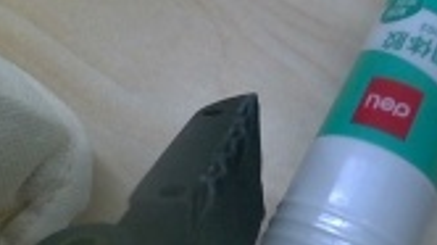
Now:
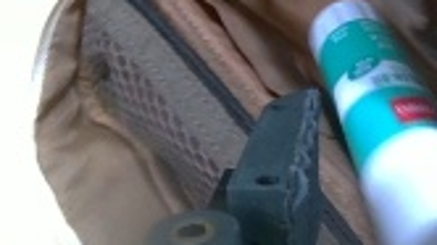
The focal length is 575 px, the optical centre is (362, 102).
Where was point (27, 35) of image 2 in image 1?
out of view
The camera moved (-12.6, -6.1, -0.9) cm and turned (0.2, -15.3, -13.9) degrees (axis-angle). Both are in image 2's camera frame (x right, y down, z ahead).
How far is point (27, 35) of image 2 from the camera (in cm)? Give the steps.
Match in image 1: out of view, so can't triangulate
Depth ≈ 22.9 cm
